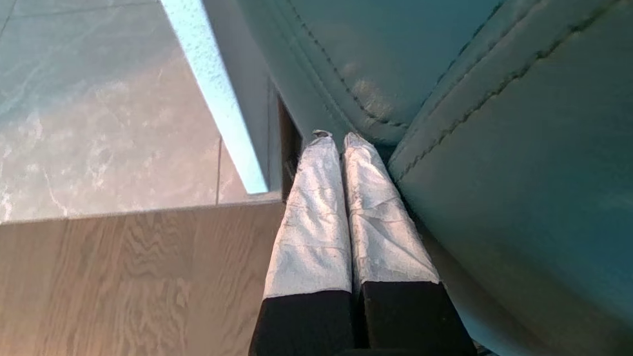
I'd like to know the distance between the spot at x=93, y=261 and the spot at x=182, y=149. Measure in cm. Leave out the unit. 27.5
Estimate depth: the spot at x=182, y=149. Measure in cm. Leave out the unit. 86.9
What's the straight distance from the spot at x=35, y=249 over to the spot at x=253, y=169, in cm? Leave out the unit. 45.3
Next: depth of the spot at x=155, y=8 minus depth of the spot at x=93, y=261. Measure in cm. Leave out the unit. 34.1
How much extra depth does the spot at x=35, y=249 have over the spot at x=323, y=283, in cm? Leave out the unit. 69.6
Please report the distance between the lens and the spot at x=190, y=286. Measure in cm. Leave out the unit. 72.8
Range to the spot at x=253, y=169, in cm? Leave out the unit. 73.7
